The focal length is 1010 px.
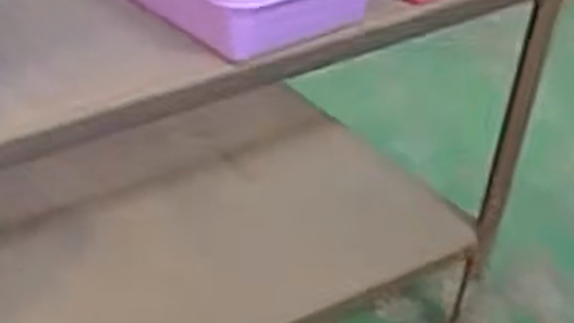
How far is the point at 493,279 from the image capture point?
1603 millimetres

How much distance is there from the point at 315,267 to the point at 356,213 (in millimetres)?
130

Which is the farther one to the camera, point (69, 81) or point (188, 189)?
point (188, 189)

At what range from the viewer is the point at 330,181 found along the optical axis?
143.2 cm

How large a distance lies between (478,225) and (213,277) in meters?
0.37

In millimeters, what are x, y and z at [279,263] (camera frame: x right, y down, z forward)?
(-10, 128, 1269)

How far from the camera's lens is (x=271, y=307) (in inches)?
47.35

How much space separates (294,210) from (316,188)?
0.07 metres

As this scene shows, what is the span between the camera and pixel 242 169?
4.734 feet

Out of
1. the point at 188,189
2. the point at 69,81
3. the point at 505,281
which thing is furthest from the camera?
the point at 505,281

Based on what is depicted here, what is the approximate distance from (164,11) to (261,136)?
2.131ft

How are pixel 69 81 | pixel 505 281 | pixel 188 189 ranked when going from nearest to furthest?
1. pixel 69 81
2. pixel 188 189
3. pixel 505 281

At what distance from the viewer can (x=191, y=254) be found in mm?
1274

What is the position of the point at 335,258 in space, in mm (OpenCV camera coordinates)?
(59, 122, 1287)

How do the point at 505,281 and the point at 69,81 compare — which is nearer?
the point at 69,81

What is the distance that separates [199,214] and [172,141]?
1.090 feet

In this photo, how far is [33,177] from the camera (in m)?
1.36

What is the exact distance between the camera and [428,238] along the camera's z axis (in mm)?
1324

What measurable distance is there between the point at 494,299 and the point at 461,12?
2.018 ft

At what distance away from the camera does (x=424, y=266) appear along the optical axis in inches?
51.48

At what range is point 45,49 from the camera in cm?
101.3

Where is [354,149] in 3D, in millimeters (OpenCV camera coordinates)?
(99, -18, 1544)
